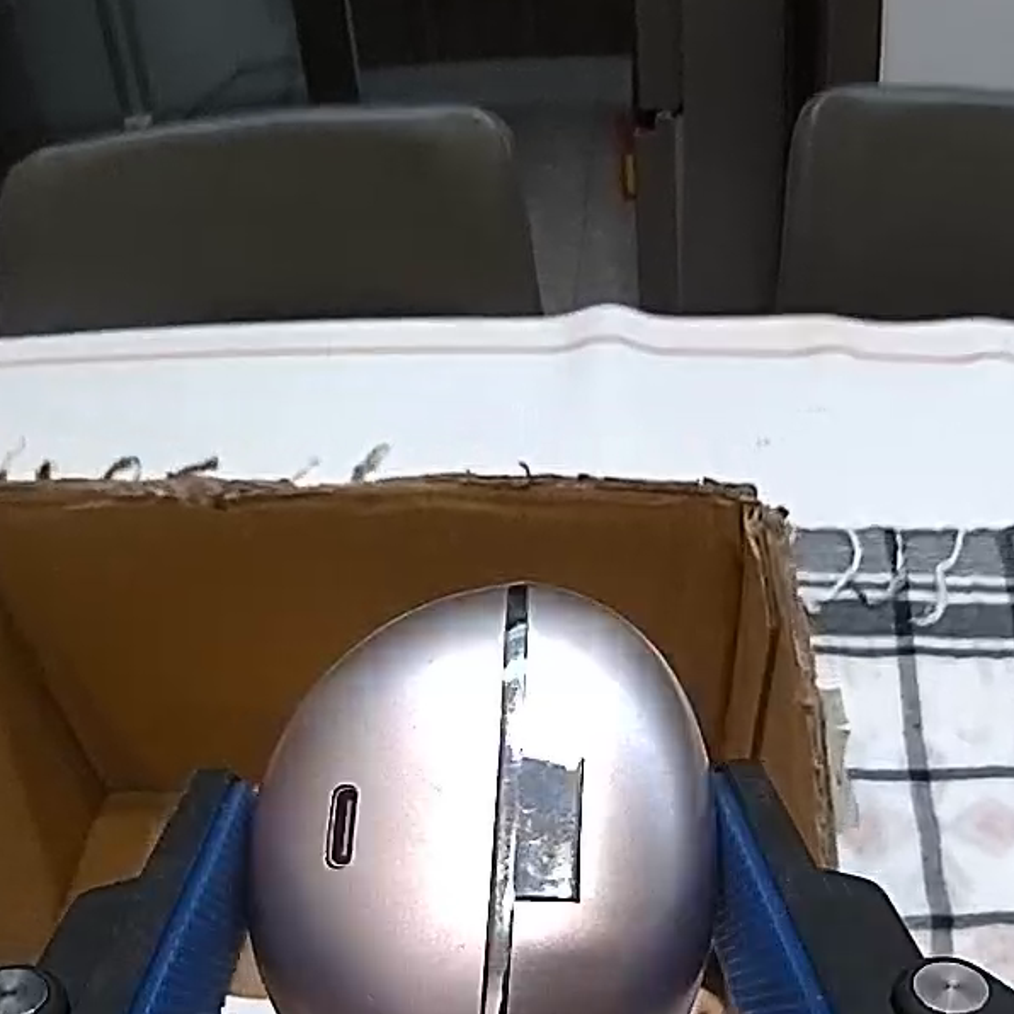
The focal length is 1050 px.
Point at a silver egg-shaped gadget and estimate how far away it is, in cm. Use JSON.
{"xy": [489, 839], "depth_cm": 9.6}
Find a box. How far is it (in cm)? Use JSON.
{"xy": [63, 649], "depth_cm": 31.2}
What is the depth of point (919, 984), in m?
0.07
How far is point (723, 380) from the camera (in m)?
0.54
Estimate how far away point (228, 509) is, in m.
0.27
